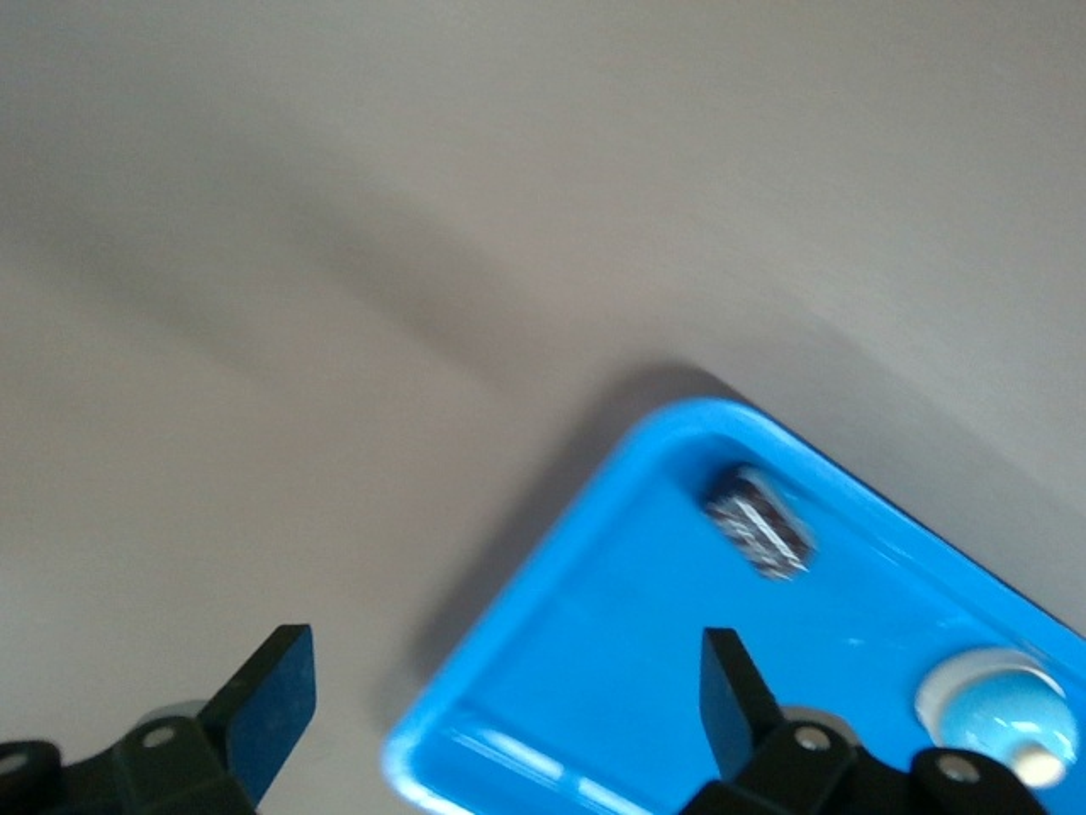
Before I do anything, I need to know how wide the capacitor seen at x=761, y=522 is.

Close to 2.6 centimetres.

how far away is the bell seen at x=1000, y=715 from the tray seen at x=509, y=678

It comes to 22.8 centimetres.

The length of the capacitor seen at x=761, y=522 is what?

4.9 centimetres or so.

